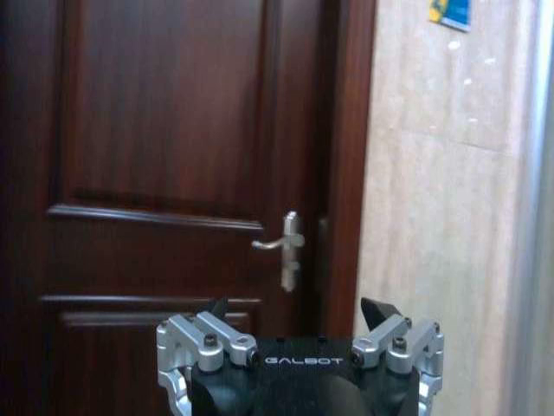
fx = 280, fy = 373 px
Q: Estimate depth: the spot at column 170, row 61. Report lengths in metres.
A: 0.561 metres.
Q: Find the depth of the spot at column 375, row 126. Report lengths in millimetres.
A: 597 millimetres.
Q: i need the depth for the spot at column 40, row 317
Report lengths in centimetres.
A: 51.4 centimetres.
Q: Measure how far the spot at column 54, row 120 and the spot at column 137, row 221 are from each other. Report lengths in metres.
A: 0.194 metres.
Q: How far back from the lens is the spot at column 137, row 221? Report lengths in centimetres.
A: 55.7 centimetres.
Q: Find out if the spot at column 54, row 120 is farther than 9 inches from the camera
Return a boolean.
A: True
